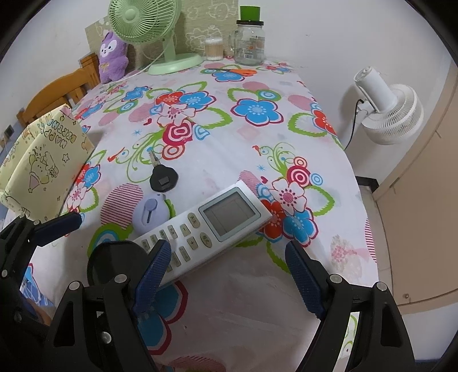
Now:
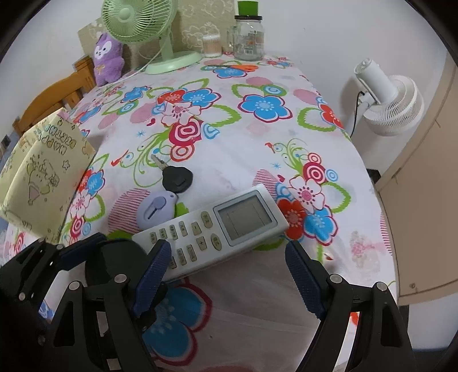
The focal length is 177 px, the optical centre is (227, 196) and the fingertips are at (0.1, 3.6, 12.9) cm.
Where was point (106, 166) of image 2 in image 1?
[103, 162]
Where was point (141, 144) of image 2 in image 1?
[136, 142]
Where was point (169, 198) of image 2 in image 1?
[156, 196]
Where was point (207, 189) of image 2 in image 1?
[192, 189]
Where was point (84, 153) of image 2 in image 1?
[83, 148]
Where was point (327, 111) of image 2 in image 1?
[320, 117]
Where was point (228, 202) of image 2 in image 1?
[212, 201]
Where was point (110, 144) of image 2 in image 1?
[108, 140]
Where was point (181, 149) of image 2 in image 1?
[172, 148]
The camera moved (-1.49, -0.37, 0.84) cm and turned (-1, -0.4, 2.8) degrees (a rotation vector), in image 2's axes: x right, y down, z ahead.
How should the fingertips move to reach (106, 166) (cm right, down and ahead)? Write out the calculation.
Match in image 1: (103, 162)
Lens distortion: too large to triangulate
Depth ~ 19.5 cm
Right of the camera ~ -16.3 cm
Down from the camera ~ -3.9 cm
Offset = (right, down, depth) - fingertips = (-16.3, -3.9, 19.5) - (0.1, 3.6, 12.9) = (-16.4, -7.5, 6.6) cm
Between the fingers? no
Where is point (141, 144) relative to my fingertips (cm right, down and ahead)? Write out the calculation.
Match in image 1: (136, 142)
Lens distortion: too large to triangulate
Depth ~ 21.0 cm
Right of the camera ~ -11.6 cm
Down from the camera ~ -6.9 cm
Offset = (right, down, depth) - fingertips = (-11.6, -6.9, 21.0) - (0.1, 3.6, 12.9) = (-11.7, -10.5, 8.1) cm
Between the fingers? no
